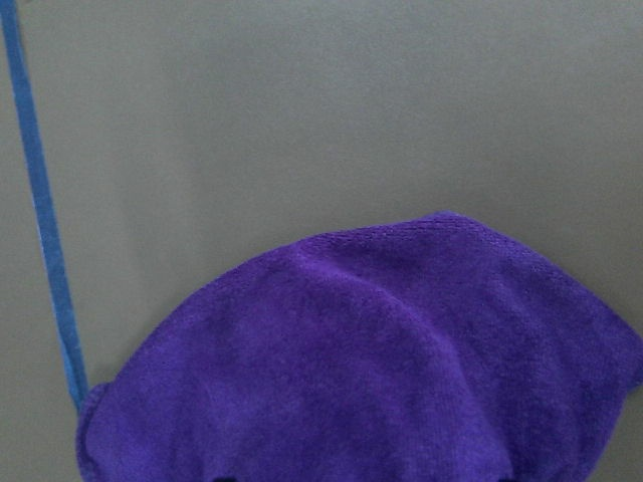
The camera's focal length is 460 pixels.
The spot at pixel 172,105 — depth?
around 0.207 meters
Quick one: depth of the spot at pixel 237,84?
around 0.203 meters
Now find how far the spot at pixel 172,105 is from the spot at pixel 109,231.
around 0.064 meters
Depth reading at the spot at pixel 300,277?
around 0.188 meters
Which has the lower depth value, the spot at pixel 57,311 or the spot at pixel 564,281?
the spot at pixel 564,281
i need the depth for the spot at pixel 362,191
around 0.197 meters
What is the depth value of the spot at pixel 109,231?
around 0.213 meters
